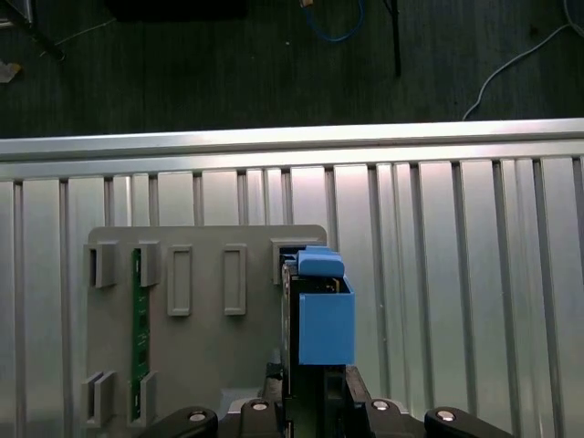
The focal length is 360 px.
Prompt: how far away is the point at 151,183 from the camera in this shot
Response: Approximately 32.4 cm.

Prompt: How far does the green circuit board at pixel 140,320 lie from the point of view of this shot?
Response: Approximately 29.3 cm.

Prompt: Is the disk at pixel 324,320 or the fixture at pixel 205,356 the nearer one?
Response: The disk.

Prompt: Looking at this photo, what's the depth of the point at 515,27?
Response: Approximately 126.4 cm.

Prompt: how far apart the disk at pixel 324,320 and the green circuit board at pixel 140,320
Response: Approximately 22.0 cm.

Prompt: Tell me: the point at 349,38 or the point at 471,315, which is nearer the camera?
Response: The point at 471,315.

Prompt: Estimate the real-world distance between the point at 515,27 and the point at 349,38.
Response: Approximately 60.8 cm.

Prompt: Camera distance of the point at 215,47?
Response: Approximately 115.6 cm.

